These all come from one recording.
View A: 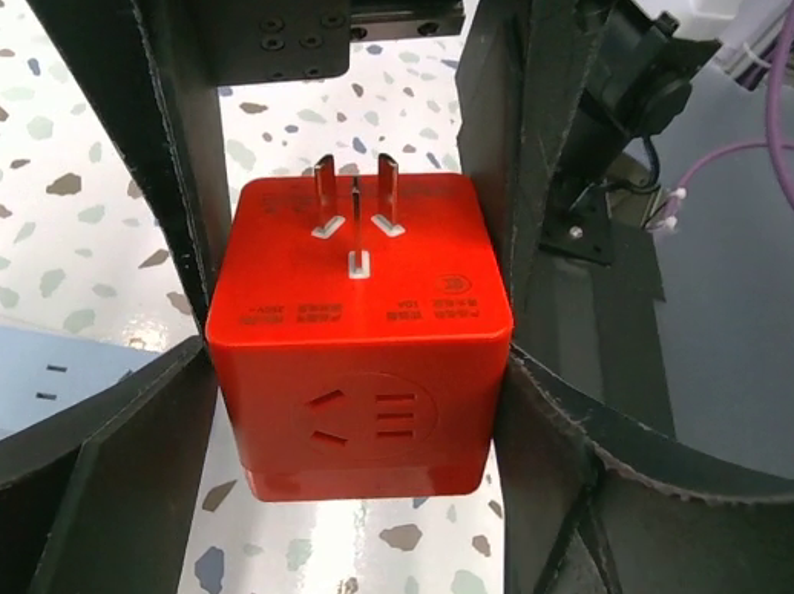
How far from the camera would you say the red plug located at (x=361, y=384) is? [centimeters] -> 12.0cm
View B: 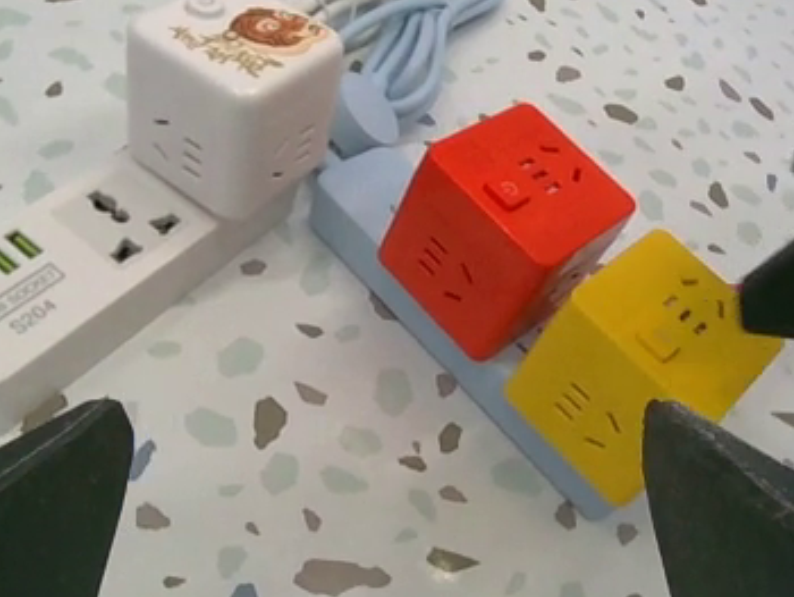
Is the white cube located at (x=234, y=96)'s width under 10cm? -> yes
